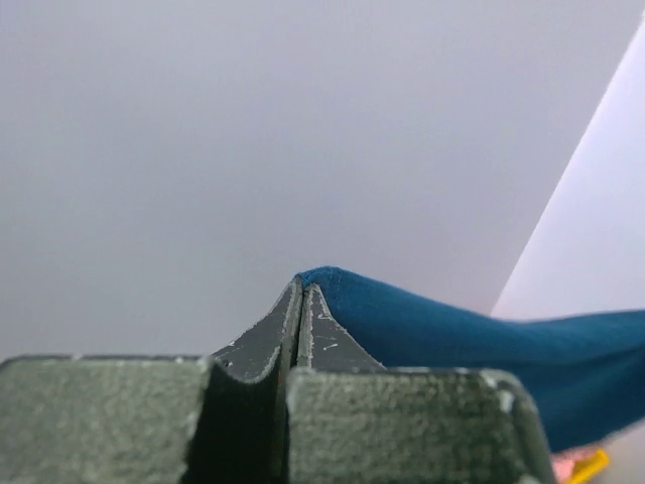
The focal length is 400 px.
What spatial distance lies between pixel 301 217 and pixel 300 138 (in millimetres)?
125

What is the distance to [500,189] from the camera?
817 mm

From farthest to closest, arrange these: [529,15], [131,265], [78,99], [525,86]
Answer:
[525,86]
[529,15]
[131,265]
[78,99]

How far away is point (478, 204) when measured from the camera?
80.7cm

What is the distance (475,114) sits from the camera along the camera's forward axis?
68.0 cm

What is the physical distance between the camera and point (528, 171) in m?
0.83

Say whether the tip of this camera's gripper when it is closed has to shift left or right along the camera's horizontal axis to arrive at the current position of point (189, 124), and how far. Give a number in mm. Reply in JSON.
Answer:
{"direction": "left", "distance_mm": 152}

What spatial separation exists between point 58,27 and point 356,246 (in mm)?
503

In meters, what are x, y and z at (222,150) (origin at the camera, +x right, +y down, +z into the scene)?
(-0.127, -0.121, 0.507)

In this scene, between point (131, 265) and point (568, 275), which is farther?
point (568, 275)

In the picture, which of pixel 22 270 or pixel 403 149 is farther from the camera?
pixel 403 149

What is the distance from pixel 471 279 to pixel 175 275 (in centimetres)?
67.9

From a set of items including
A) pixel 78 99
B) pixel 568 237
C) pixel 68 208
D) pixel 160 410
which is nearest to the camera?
pixel 160 410

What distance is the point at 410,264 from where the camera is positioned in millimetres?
803

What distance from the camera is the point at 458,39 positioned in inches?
23.14

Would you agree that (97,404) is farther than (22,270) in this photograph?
No

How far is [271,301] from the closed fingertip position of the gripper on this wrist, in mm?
540

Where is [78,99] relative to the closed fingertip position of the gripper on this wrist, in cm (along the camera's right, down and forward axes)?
(-24.9, -17.0, 26.0)

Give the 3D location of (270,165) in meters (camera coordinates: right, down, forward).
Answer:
(-0.070, -0.109, 0.549)

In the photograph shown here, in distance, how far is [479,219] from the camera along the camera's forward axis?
834 mm

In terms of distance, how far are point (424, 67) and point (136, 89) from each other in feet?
1.31

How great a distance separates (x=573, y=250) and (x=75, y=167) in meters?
0.96

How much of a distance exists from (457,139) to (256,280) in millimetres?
422

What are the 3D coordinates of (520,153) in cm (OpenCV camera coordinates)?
(40.2, -18.3, 78.9)

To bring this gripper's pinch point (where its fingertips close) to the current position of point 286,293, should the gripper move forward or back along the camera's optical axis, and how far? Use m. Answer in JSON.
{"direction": "back", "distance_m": 0.019}

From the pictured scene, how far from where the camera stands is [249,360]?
0.08 metres

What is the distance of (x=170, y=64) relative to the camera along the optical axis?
43.2cm
